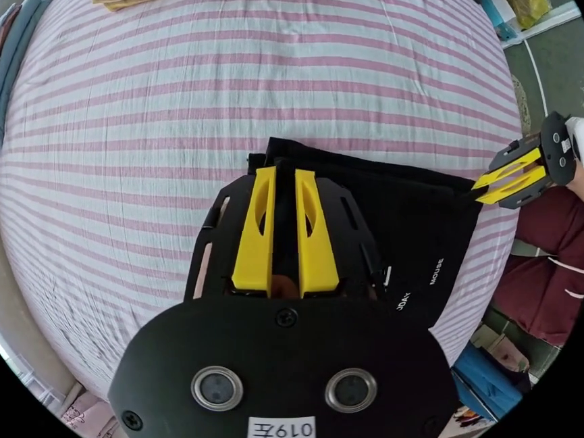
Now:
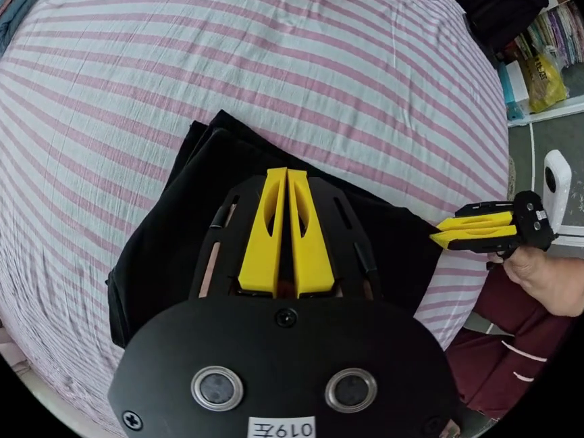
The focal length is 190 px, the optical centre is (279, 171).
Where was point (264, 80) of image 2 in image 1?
[295, 95]
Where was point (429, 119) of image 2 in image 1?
[437, 80]
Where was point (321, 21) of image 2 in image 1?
[321, 21]
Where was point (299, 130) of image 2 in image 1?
[340, 129]
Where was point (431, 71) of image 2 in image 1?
[427, 35]
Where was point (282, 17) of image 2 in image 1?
[286, 28]
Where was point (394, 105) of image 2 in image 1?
[406, 79]
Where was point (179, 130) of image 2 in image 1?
[237, 162]
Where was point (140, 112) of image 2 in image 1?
[194, 159]
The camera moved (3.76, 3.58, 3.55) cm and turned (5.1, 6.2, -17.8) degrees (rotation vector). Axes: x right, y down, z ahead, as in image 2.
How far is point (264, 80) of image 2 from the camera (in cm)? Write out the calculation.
Match in image 1: (295, 95)
Lens distortion: too large to triangulate
Estimated depth ~ 20.1 cm
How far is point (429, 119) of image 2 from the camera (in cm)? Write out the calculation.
Match in image 1: (437, 80)
Lens distortion: too large to triangulate
Estimated depth ~ 23.4 cm
